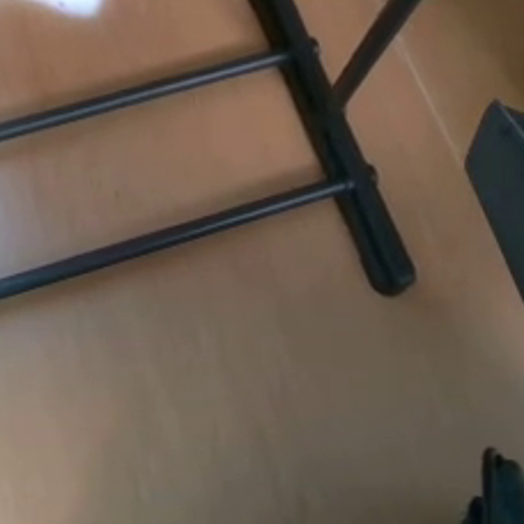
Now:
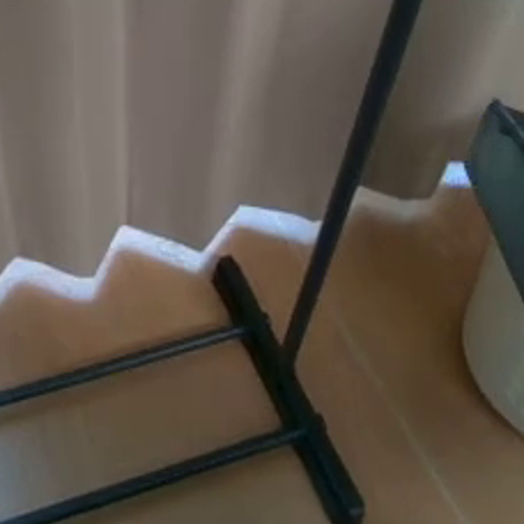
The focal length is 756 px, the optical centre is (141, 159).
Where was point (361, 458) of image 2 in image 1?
[415, 213]
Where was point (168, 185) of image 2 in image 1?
out of view
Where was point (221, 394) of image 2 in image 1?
[251, 134]
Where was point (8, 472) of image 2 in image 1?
out of view
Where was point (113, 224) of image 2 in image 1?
out of view
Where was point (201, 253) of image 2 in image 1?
out of view
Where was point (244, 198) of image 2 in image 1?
out of view
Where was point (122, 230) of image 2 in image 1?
out of view
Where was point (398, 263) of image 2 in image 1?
out of view
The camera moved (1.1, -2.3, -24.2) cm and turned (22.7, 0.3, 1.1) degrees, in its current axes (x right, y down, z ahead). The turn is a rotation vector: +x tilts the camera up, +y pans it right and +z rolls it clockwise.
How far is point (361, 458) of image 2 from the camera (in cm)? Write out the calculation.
Same point in image 1: (415, 213)
Lens distortion: small
With the camera's turn undone = (415, 213) rotated by (-22.7, -0.3, -1.1) degrees = (446, 534)
Shift in x = 446 - 361 = 85 px
Pixels from centre = 446 - 141 = 305 px
Depth = (focal length * move right - pixels from centre * move ahead) / shift = (756 * 1.1 - 305 * (-24.2)) / 85 = (831.6 - (-7381)) / 85 = 8212.6 / 85 = 96.6 cm
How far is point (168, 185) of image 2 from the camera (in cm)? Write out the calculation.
Same point in image 1: out of view, so can't triangulate
Estimated depth: about 110.6 cm
